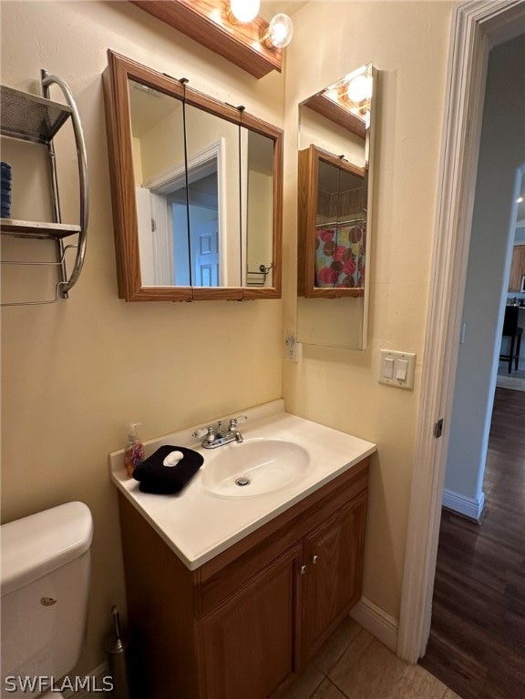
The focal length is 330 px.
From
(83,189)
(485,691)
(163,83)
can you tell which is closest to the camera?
(83,189)

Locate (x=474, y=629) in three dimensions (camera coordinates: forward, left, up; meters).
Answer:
(1.39, -0.90, -1.19)

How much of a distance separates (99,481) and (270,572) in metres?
0.61

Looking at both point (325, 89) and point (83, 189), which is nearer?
point (83, 189)

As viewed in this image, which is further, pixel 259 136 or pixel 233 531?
pixel 259 136

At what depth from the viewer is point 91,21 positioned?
93 cm

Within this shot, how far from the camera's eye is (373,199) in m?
1.18

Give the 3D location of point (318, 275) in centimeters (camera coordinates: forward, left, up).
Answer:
(139, -24, 32)

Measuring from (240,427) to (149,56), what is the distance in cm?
136

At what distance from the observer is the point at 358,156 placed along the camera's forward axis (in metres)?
1.19

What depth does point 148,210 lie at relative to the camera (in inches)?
40.4

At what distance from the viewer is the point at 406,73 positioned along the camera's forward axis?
1.06 meters

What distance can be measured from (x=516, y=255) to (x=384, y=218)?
670 centimetres

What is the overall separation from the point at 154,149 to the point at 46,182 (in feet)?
1.07

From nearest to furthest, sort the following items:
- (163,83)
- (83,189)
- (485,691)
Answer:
(83,189) → (163,83) → (485,691)

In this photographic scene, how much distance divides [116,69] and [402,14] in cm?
91

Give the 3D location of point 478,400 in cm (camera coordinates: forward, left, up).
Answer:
(200, -132, -31)

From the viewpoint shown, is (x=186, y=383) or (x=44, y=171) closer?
(x=44, y=171)

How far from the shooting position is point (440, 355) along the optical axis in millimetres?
1073

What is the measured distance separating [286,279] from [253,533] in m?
1.05

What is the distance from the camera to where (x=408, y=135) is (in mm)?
1075

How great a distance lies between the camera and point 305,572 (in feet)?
3.53

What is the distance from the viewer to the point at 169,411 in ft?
4.04
